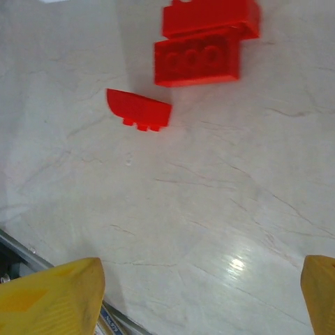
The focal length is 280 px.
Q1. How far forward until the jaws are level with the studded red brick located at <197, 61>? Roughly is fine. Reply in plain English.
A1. For the fingertips to be even with the studded red brick located at <197, 61>, the arm must advance 14 cm.

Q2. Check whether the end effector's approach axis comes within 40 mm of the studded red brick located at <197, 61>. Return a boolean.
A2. false

